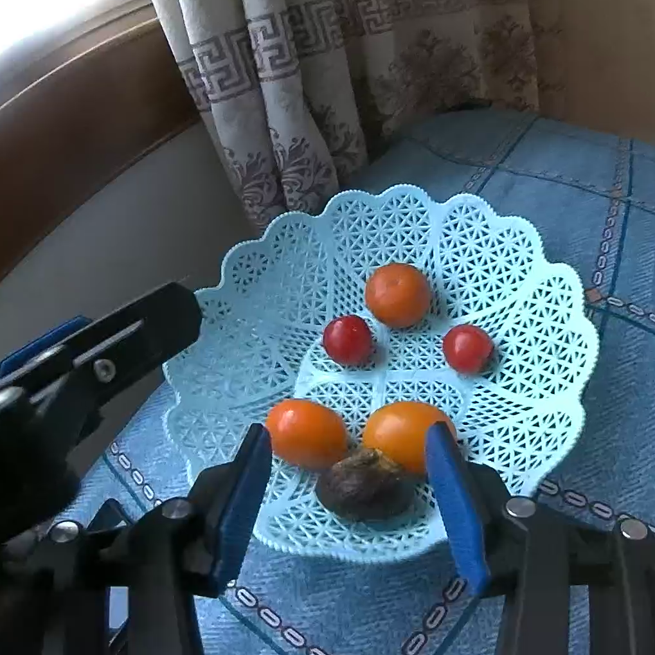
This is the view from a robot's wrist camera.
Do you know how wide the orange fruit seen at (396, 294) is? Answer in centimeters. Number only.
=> 3.9
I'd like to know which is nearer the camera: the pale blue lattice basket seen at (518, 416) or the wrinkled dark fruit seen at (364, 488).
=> wrinkled dark fruit
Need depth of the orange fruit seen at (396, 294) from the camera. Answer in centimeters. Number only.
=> 22.5
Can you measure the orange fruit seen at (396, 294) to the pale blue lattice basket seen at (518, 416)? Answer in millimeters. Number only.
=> 96
